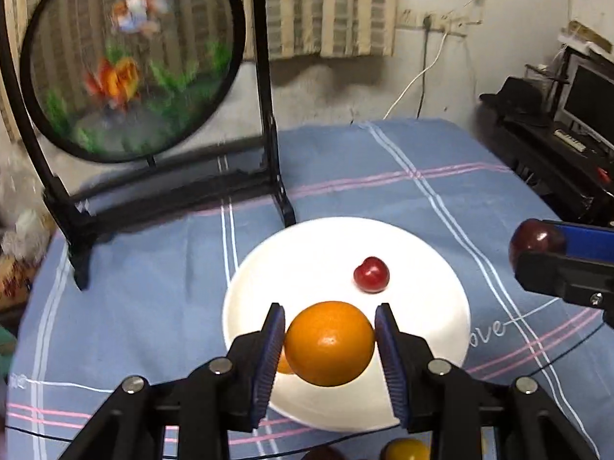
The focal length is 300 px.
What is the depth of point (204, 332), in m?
0.297
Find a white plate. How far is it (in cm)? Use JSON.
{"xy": [280, 265], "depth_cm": 34.6}
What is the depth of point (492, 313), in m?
0.307
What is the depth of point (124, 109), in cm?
28.1
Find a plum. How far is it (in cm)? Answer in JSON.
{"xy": [534, 235], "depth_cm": 10.4}
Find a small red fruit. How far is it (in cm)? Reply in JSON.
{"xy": [371, 275], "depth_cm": 31.4}
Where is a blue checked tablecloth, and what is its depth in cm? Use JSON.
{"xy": [144, 314], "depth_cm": 30.4}
